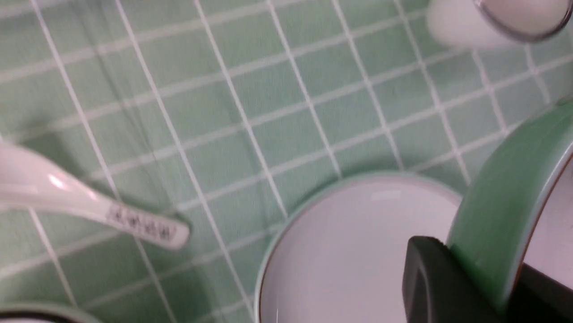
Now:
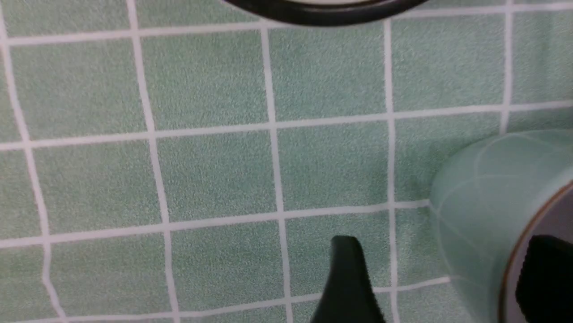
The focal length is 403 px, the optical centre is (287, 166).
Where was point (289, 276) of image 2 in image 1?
out of view
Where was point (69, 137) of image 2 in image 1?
out of view
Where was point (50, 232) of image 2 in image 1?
out of view
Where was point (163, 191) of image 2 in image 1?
out of view
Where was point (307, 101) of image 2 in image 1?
out of view
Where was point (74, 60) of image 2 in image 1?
out of view
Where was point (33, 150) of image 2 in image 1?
out of view
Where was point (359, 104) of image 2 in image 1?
out of view
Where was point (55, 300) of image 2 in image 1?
out of view
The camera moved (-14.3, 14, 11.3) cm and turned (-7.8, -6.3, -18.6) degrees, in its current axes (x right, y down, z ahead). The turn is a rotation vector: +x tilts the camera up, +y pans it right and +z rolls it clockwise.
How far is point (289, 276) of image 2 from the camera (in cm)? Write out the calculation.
Same point in image 1: out of view, so can't triangulate
Depth by eye ≈ 18.1 cm
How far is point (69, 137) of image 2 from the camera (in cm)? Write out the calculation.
Same point in image 1: out of view, so can't triangulate
Depth by eye ≈ 15.9 cm
